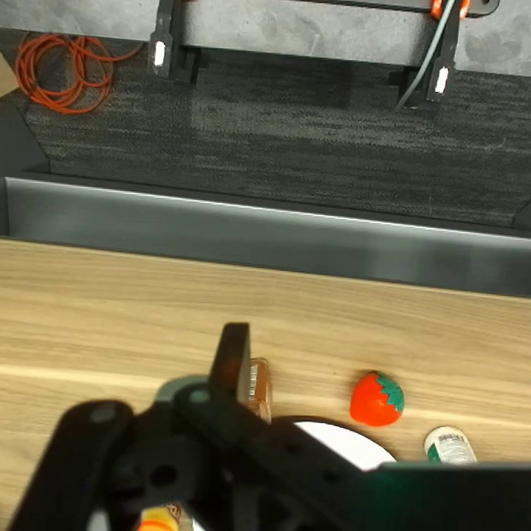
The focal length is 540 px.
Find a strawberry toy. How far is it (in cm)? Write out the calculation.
Pixel: (375, 397)
Edges: (352, 392), (403, 409)
Size in the image = √((403 − 352)² + (409 − 392)²) = 54 px
Real size ≈ 4.6 cm
Depth = focal length × real size ÷ size in the image = 540 × 4.6 ÷ 54 = 46.0 cm
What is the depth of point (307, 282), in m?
0.470
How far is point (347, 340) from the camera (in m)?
0.489
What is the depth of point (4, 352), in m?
0.496
